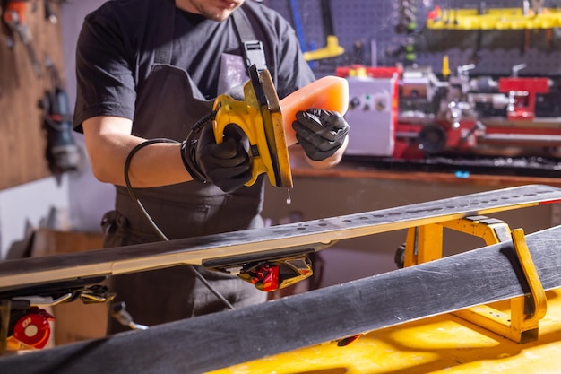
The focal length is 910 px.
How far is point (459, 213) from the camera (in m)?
2.078
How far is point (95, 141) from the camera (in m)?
2.103
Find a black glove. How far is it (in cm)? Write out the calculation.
Pixel: (218, 159)
Opposite edges: (183, 145), (250, 170)
Apparent size = √((250 - 183)² + (170 - 145)²) = 72 px
Real size ≈ 14.0 cm
Depth = focal length · real size / apparent size = 910 · 14.0 / 72 = 176.9 cm
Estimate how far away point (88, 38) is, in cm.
216.4
